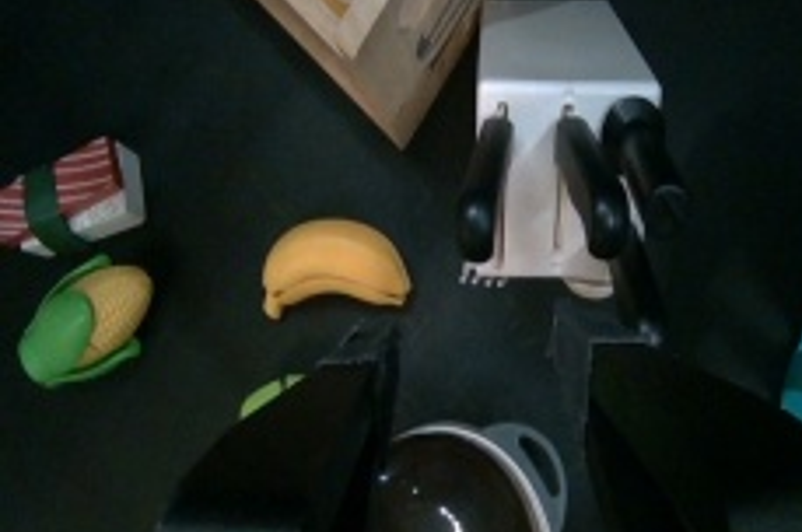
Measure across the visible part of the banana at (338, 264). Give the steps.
Real span ≈ 8.3 cm
Edges: (263, 273), (402, 257)
Apparent span = √((402 - 263)² + (273 - 257)²) = 140 px
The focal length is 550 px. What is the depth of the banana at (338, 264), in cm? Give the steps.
Distance from the camera = focal length × real span / apparent span = 550 × 8.3 / 140 = 32.6 cm
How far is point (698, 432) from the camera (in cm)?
8.2
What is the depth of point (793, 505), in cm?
7.1
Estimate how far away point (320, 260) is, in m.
0.314
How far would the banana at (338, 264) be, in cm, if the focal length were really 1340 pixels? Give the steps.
Distance from the camera = focal length × real span / apparent span = 1340 × 8.3 / 140 = 79.4 cm
